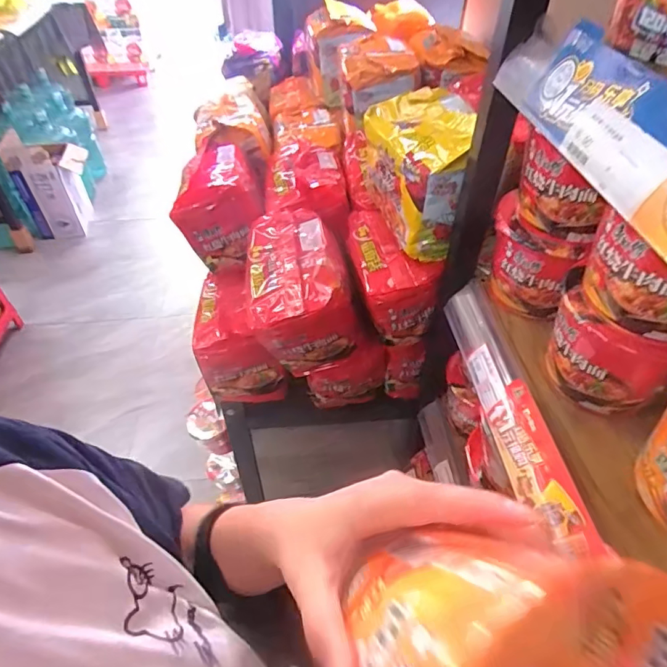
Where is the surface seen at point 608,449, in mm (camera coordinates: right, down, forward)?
(258, 109, 444)

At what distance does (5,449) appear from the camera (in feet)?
0.700

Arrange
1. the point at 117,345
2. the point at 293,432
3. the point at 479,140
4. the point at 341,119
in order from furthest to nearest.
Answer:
the point at 117,345 > the point at 341,119 > the point at 293,432 > the point at 479,140

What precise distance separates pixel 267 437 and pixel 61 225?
2182 mm

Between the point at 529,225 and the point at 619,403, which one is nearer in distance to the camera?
the point at 619,403

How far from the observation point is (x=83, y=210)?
92.53 inches

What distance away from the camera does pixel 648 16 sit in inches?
12.74

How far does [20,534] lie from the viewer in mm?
195

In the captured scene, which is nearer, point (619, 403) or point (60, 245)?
point (619, 403)

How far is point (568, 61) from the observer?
1.132 ft

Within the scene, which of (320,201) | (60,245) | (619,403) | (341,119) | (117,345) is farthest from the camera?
(60,245)

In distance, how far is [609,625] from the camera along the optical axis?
0.479ft

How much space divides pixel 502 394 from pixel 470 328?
138 millimetres

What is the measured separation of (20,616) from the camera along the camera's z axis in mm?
177

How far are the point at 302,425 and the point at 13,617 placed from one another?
708 millimetres

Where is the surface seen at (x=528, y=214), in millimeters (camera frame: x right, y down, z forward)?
(203, -124, 492)

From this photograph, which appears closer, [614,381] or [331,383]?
[614,381]

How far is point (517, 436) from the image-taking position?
0.458 m

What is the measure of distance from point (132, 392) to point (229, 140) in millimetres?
1258

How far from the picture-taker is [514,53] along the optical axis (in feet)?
1.342

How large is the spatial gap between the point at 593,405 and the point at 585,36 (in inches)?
12.40

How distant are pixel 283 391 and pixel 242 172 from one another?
0.371 metres

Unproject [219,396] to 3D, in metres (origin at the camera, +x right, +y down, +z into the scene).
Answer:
(-0.185, 0.103, 0.770)
